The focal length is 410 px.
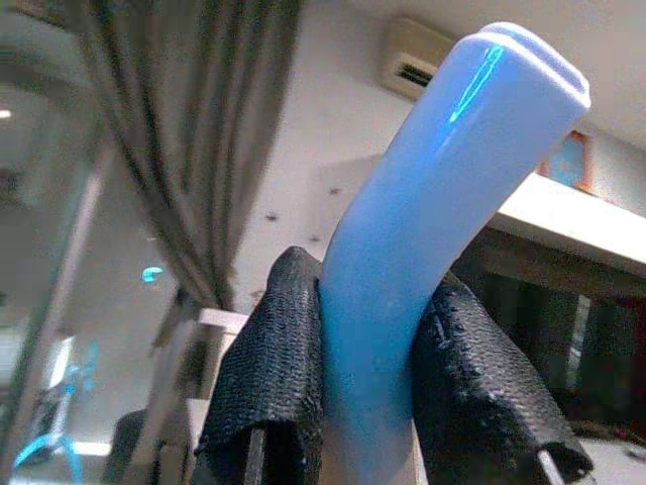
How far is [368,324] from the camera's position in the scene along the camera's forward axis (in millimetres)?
73

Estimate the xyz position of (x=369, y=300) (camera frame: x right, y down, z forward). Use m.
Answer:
(0.008, 0.011, 0.072)

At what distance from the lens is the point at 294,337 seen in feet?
0.205

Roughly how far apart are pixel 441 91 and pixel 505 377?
1.84 inches

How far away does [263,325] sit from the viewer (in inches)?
2.55

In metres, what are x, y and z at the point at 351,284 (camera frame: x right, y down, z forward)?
(0.005, 0.008, 0.073)

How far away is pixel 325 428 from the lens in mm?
79

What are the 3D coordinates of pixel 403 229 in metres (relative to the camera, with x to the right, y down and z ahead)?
(0.013, -0.001, 0.070)

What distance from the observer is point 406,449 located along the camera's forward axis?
8.2 cm

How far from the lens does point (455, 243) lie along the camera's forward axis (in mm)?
72

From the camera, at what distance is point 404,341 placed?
0.074 meters

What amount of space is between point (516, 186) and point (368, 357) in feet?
0.132

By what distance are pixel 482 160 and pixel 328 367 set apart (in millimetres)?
46

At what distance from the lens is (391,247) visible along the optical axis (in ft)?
0.231

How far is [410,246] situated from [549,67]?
37mm

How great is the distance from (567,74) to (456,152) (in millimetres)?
23

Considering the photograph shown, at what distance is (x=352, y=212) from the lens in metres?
0.076

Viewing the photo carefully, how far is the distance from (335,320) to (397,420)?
24 mm
